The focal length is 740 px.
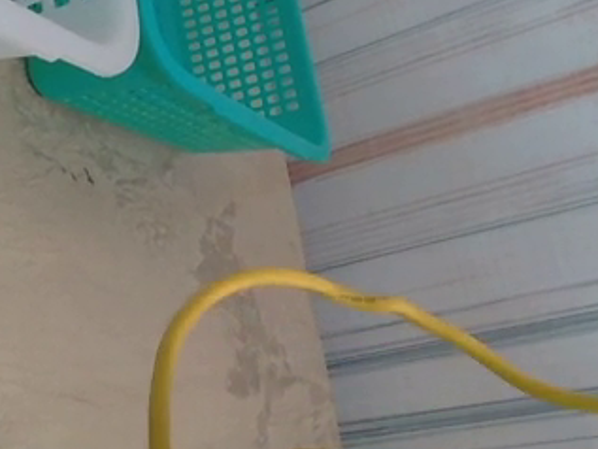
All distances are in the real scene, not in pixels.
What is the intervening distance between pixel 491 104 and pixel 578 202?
0.435 ft

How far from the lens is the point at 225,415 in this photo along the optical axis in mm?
535

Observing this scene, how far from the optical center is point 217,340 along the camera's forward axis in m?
0.555

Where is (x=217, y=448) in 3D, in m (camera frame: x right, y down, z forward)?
(-0.057, 0.156, 0.514)

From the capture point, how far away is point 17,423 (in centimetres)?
34.0

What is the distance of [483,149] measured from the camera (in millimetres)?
806

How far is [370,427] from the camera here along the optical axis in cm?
80.4

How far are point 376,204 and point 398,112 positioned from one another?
0.106 m

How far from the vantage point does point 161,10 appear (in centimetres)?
59.8

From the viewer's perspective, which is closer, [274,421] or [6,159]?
[6,159]

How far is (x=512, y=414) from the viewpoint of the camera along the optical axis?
29.96 inches

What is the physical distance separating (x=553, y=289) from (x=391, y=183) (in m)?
0.194

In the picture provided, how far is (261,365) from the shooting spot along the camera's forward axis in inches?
24.29

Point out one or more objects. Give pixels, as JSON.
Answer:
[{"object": "yellow cable", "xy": [157, 429]}]

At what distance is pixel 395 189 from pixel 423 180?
0.032m

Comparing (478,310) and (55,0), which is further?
(478,310)

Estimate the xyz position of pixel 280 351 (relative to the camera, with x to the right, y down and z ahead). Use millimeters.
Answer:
(-18, 112, 658)
